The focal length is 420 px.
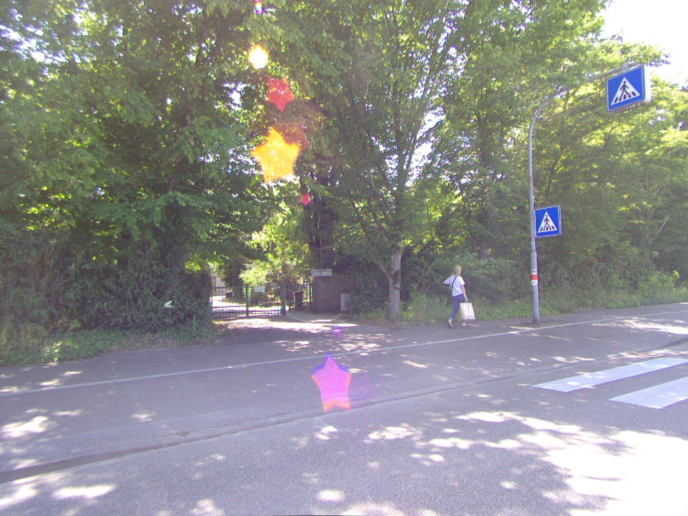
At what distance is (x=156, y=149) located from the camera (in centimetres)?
899

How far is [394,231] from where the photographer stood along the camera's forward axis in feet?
41.9

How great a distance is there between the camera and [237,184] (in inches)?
412

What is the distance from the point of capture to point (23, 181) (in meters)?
8.43

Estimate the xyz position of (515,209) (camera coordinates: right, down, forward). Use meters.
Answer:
(6.75, -1.86, 17.18)

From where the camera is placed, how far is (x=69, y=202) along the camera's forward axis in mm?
8291

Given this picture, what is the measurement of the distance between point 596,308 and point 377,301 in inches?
308

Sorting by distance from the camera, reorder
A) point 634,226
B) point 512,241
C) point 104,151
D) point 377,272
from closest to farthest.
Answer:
1. point 104,151
2. point 377,272
3. point 512,241
4. point 634,226

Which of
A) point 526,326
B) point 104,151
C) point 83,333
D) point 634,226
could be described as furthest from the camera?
point 634,226

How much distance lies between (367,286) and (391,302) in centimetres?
199

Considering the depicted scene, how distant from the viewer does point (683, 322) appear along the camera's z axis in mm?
11807

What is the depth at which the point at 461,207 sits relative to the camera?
15143 mm

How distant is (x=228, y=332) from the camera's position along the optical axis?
9.96 meters

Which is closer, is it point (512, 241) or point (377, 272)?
point (377, 272)

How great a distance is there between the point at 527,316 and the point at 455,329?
11.6ft

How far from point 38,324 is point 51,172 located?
3.44 meters

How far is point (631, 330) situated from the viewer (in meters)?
10.7

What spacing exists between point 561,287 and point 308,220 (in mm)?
11463

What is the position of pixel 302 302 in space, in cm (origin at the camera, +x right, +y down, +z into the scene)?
(-220, 228, 2230)

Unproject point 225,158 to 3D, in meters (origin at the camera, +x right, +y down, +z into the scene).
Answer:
(-2.42, -1.93, 8.46)

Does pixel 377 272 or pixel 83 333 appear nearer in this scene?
pixel 83 333

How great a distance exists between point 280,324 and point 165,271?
142 inches

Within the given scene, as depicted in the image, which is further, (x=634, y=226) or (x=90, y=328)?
(x=634, y=226)
